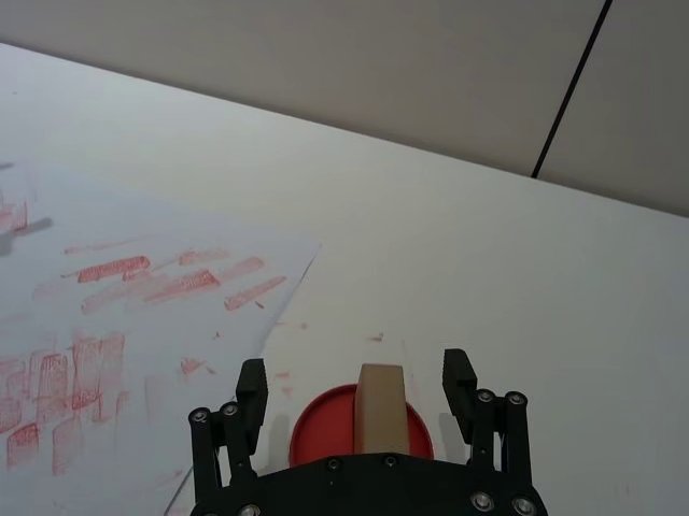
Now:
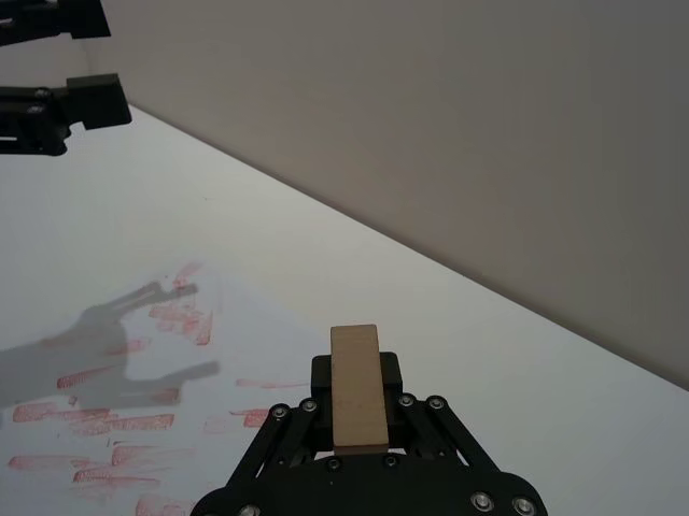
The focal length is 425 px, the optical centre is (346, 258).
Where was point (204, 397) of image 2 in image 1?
[29, 269]
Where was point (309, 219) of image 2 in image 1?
[126, 111]
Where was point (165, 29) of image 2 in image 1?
out of view
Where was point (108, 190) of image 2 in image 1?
out of view
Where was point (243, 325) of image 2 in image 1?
[65, 206]
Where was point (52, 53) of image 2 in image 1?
out of view
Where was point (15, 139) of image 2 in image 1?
out of view
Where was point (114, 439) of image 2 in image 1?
out of view
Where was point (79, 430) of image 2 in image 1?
out of view
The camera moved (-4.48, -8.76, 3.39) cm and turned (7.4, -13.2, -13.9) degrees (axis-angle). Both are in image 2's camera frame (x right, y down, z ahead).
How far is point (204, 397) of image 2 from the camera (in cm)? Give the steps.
In image 1: (29, 269)
Lens distortion: small
With the camera's turn undone = (29, 269) rotated by (-7.4, 13.2, 13.9) degrees = (160, 263)
Parallax in y = 263 − 397 = -134 px
Pixels from centre = 263 − 258 = 5 px
Depth = (focal length × move down − pixels from centre × move ahead) ÷ parallax = (425 × (-8.76) − 5 × 3.39) ÷ (-134) = (-3723 − 16.95) ÷ (-134) = -3739.95 ÷ (-134) = 27.9 cm
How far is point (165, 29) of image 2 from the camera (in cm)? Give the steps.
In image 1: out of view, so can't triangulate
Estimated depth ≈ 51.2 cm
